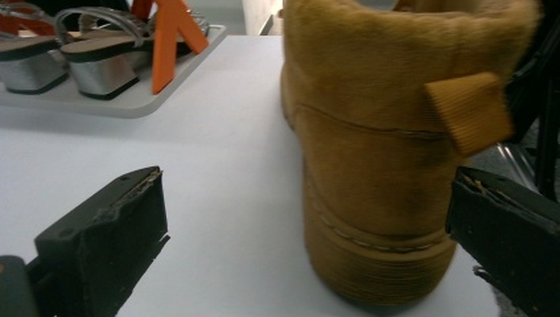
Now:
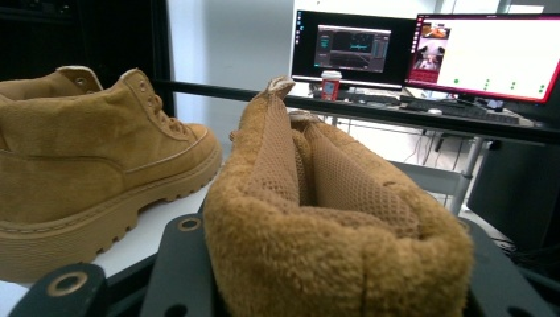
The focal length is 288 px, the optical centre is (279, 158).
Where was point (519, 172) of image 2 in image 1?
out of view
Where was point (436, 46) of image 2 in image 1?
out of view
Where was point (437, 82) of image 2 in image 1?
out of view
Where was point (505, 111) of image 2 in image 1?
out of view
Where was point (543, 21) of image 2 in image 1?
out of view
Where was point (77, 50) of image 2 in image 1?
out of view
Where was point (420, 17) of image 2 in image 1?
out of view
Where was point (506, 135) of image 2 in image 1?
out of view
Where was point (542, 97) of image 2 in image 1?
out of view
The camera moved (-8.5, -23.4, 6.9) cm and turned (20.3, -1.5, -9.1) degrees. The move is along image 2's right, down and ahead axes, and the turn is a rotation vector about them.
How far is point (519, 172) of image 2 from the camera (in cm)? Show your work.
In image 1: out of view, so can't triangulate
Depth by eye ≈ 137.9 cm
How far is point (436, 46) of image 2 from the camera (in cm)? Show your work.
In image 1: out of view, so can't triangulate
Depth by eye ≈ 139.2 cm
